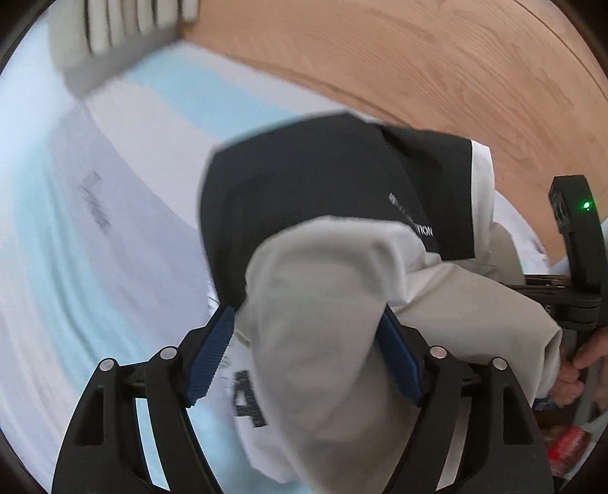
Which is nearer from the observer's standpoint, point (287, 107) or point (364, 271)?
point (364, 271)

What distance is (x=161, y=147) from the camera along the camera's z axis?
31.2 centimetres

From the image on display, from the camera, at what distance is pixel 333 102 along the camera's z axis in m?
0.441

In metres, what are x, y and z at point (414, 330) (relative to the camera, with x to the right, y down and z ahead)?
(0.045, 0.032, 0.080)

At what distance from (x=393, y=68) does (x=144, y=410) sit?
65.5 cm

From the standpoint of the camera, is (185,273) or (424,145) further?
(185,273)

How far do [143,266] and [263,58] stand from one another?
1.908 feet

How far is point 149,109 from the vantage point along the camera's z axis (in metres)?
0.350

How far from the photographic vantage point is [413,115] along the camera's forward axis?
38.3 centimetres

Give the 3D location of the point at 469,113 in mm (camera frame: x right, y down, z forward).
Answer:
(324, -262, 303)

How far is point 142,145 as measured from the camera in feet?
1.013

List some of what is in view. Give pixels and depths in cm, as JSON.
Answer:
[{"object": "bed", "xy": [114, 247], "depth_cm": 22.8}]

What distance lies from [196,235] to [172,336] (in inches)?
4.70

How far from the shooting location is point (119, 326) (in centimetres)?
18.9

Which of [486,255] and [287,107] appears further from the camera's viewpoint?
[287,107]

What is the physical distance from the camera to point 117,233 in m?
0.237

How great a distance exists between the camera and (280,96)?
0.415 metres

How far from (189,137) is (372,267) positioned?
0.379 meters
